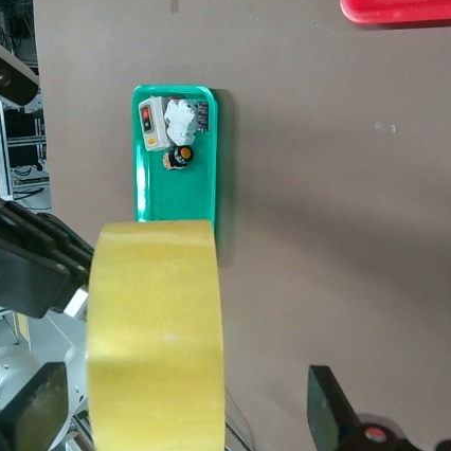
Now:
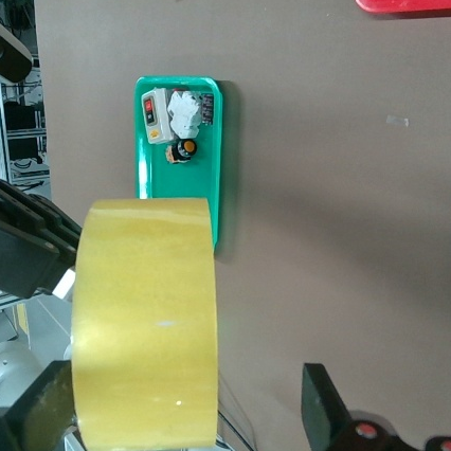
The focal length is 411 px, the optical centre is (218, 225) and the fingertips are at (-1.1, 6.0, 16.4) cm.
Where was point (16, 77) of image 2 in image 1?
[23, 101]
